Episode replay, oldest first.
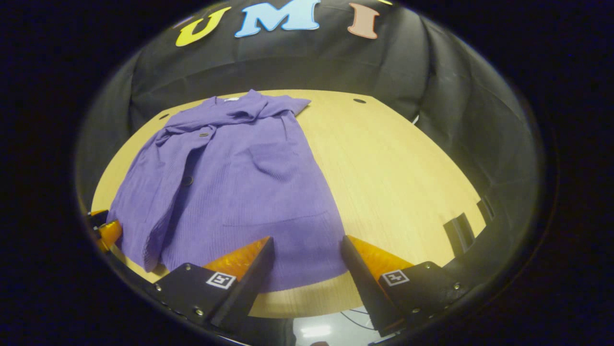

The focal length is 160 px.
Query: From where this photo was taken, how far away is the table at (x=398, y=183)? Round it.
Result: About 0.22 metres.
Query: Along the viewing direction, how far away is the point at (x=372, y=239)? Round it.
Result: About 0.15 metres.
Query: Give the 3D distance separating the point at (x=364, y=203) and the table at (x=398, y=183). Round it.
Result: About 0.08 metres.
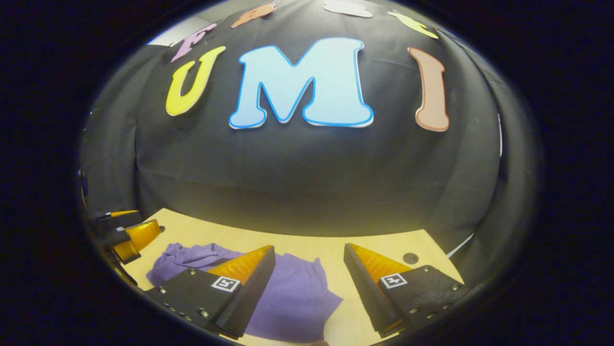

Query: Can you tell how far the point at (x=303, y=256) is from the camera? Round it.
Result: About 0.36 metres.
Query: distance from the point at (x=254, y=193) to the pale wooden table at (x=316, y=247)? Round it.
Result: About 0.24 metres.
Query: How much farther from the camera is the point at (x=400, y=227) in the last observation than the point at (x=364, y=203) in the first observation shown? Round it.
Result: 0.22 metres.
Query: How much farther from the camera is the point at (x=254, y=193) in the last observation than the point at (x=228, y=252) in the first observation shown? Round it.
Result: 0.27 metres.
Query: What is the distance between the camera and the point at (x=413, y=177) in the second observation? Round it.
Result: About 0.35 metres.
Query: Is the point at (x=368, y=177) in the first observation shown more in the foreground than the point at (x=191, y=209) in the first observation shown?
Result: No.
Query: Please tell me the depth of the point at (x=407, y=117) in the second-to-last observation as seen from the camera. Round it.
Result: About 0.63 metres.
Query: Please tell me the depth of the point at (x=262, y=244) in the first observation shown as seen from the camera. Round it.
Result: About 0.12 metres.
